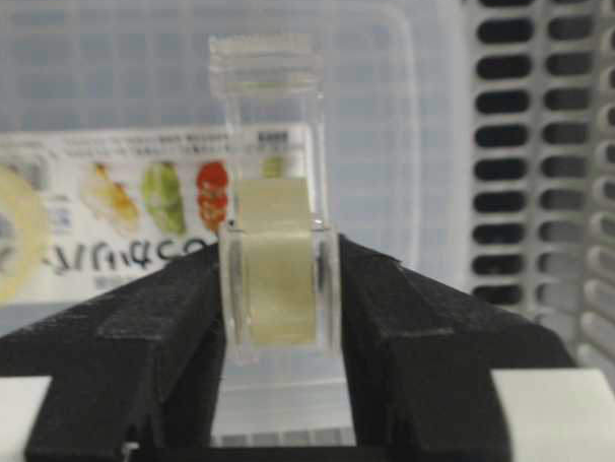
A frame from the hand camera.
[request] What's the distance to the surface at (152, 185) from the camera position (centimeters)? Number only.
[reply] 19.3
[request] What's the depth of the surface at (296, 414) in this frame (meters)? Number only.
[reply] 0.212
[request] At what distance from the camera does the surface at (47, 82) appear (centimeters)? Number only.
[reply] 18.4
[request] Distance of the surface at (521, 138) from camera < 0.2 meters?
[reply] No
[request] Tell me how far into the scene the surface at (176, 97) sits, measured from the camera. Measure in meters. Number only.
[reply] 0.188
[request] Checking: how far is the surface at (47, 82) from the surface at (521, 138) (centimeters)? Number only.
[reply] 19.1
